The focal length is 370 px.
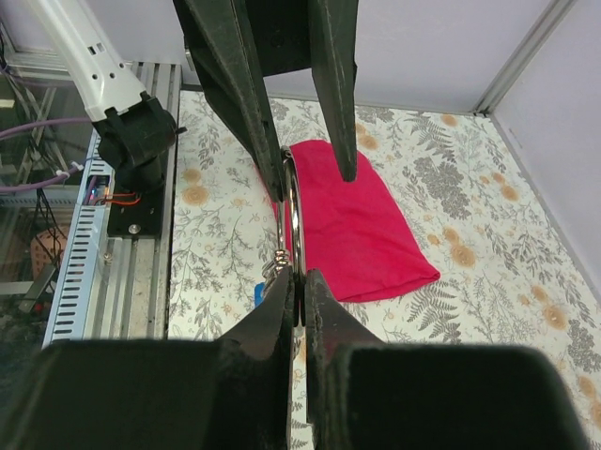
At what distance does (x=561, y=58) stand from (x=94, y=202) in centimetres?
89.2

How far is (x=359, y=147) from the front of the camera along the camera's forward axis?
2.330ft

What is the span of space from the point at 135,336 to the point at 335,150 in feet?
1.29

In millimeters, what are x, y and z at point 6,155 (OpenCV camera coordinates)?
(-453, -113, 553)

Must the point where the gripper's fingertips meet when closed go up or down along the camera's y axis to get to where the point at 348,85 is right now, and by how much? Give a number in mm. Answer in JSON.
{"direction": "up", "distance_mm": 73}

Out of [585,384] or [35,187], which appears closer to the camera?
[35,187]

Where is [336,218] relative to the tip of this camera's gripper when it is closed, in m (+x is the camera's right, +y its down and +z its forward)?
(0.052, -0.035, 0.429)

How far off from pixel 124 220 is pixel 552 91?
84.0cm

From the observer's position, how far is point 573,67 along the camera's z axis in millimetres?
701

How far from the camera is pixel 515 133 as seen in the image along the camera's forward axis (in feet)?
2.75

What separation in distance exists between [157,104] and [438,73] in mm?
644

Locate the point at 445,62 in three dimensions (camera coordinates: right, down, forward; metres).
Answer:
(0.313, -0.369, 0.804)

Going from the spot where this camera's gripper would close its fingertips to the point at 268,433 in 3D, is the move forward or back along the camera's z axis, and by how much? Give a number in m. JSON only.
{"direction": "back", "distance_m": 0.092}

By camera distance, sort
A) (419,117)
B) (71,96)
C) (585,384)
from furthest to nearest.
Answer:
(419,117), (71,96), (585,384)

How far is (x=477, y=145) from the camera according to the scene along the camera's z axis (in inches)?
31.41

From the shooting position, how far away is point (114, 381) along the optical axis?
0.105 feet

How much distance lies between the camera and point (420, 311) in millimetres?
542

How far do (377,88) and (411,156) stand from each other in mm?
215

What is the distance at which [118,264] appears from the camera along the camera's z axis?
1.584 ft

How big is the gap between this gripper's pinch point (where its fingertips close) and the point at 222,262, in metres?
0.39

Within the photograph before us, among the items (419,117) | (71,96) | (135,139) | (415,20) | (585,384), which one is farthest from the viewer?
(419,117)

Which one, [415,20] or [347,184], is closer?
[347,184]

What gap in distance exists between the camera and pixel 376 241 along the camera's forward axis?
1.892 ft

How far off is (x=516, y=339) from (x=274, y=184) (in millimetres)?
559

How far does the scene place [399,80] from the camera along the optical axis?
82.9 centimetres

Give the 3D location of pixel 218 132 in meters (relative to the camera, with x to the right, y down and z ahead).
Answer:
(-0.152, -0.172, 0.653)
